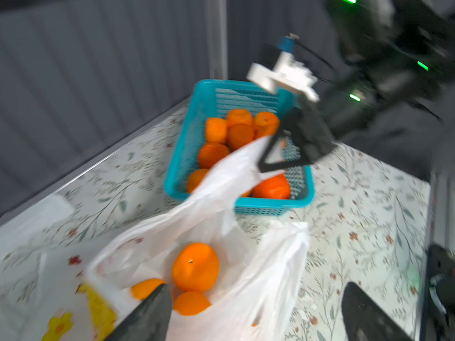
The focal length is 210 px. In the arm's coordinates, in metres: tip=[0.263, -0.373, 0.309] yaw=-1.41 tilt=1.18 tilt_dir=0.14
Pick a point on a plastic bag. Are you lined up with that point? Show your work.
Plastic bag: at (253, 295)
Spot straight below the gripper: (247, 336)
Offset right in the picture ≈ 0.006 m
Offset up in the picture ≈ 0.036 m
Picture right, in the arm's axes = (cos(yaw), sin(yaw)) = (cos(-1.41), sin(-1.41)) = (0.160, -0.987)
Picture up, in the arm's axes = (-sin(yaw), cos(yaw)) = (0.987, 0.160)
Move = offset right * picture right + offset up * picture up = 0.006 * (0.160, -0.987) + 0.036 * (0.987, 0.160) = (0.036, 0.000) m
Goal = tip + move = (0.263, -0.373) + (0.036, 0.000) = (0.299, -0.373) m
Length of the move = sqrt(0.036^2 + 0.000^2) = 0.036 m
Lined up (within 0.02 m)? 0.036 >= 0.02, so no
